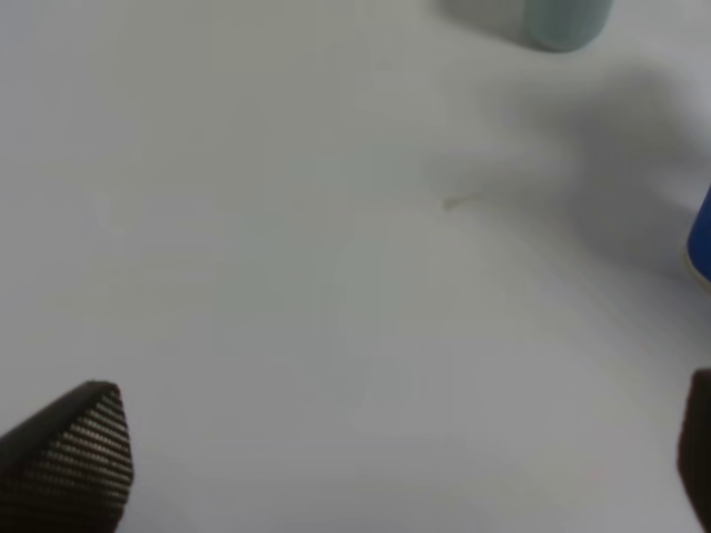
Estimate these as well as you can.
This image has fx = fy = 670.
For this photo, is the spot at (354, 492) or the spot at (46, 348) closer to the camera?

the spot at (354, 492)

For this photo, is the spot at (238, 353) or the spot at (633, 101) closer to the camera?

the spot at (238, 353)

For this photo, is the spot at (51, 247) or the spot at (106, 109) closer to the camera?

the spot at (51, 247)

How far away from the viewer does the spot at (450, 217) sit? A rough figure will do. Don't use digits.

four hundred thirty-seven millimetres

